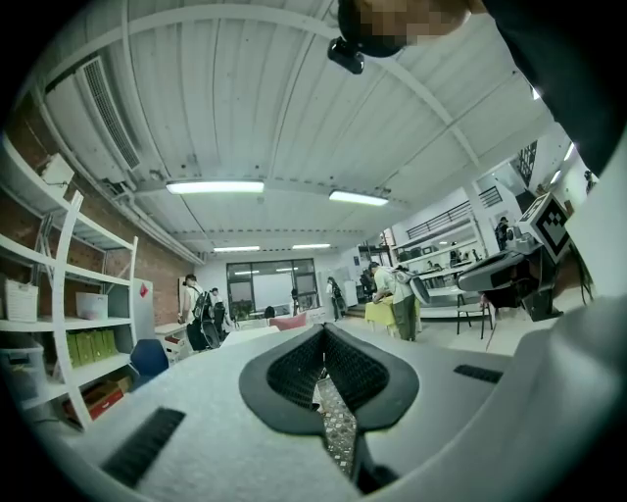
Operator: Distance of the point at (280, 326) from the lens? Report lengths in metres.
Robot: 2.077 metres.
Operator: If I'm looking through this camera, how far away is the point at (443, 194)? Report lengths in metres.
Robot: 2.680 metres.
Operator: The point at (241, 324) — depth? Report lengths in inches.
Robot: 172.0 inches.
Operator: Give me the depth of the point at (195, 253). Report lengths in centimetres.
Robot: 405.2 centimetres.
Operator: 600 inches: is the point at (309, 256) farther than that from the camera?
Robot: No.
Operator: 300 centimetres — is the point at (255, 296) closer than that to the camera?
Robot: No.
